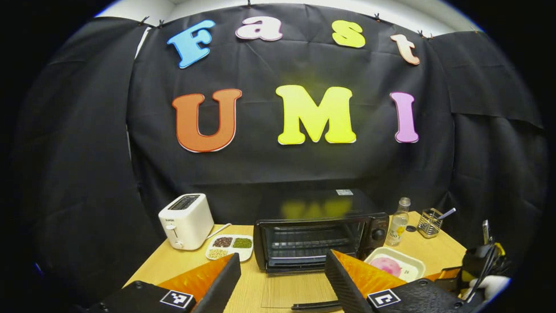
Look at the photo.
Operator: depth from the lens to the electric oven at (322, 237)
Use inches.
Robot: Approx. 19.2 in.
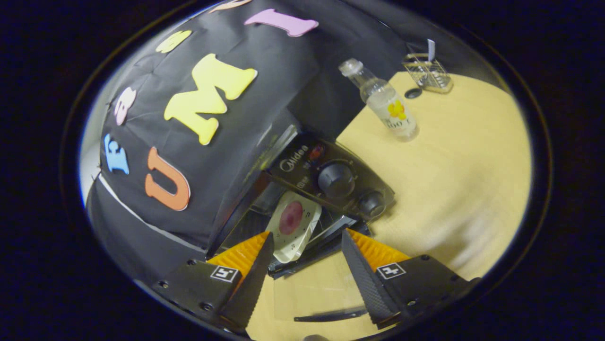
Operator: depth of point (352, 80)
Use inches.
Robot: Approx. 7.6 in.
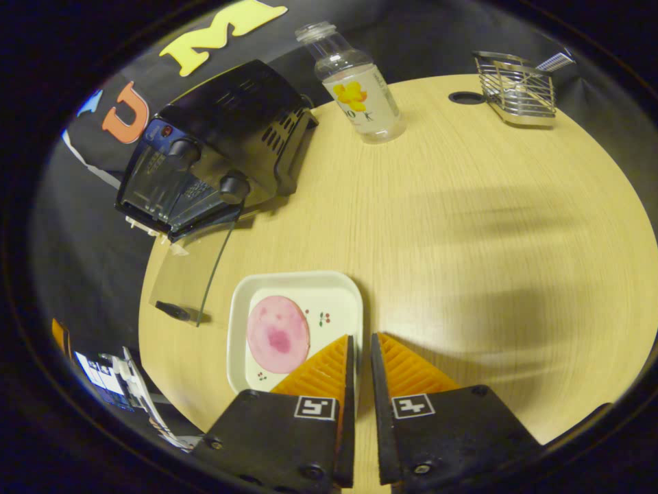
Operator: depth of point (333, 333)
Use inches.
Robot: Approx. 6.3 in.
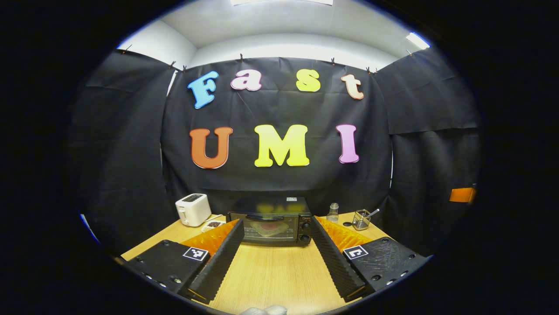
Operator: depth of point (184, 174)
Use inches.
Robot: Approx. 30.4 in.
